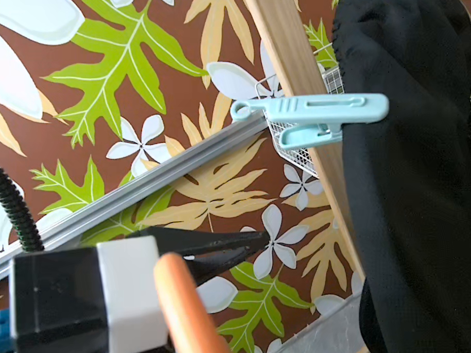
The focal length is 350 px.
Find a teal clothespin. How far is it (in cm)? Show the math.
Location: (318, 113)
Edges: (309, 95), (312, 146)
Apparent size = √((312 - 309)² + (146 - 95)²) = 51 px
Real size ≈ 2.6 cm
Depth = focal length × real size / apparent size = 350 × 2.6 / 51 = 17.8 cm
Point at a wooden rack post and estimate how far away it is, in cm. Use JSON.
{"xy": [270, 4], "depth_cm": 36.4}
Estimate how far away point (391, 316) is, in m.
0.178
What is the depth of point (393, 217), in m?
0.166
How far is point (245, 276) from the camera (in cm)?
70.8
